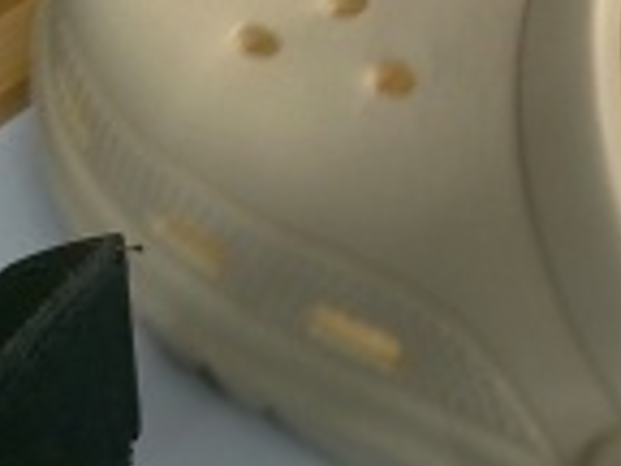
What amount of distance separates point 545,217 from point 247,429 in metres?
0.089

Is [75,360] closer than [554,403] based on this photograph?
Yes

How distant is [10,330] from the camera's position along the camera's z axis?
8.0cm

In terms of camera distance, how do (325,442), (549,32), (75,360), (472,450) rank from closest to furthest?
(75,360)
(549,32)
(472,450)
(325,442)

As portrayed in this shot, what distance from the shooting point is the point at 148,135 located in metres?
0.166

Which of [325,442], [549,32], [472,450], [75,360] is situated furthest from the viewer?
[325,442]

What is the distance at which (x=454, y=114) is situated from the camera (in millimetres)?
136

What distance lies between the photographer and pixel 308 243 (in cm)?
14.9

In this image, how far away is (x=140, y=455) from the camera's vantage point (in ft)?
0.617

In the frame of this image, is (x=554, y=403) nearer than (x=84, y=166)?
Yes

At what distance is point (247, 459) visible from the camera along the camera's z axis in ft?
0.613

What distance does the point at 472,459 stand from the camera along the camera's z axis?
0.146 metres

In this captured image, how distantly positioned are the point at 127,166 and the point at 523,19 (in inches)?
3.03

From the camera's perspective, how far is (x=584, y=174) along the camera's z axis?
0.391ft

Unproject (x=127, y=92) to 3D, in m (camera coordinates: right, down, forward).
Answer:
(-0.032, -0.025, 0.169)

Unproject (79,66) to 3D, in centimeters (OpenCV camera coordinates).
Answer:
(-4.2, -3.1, 17.8)

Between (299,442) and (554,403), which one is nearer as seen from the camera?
(554,403)

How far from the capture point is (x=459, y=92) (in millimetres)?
137

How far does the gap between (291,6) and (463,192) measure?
50 millimetres

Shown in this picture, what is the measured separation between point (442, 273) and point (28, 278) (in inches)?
2.55

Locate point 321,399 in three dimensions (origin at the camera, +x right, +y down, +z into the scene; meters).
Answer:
(0.002, 0.029, 0.162)

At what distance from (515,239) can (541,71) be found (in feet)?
0.076
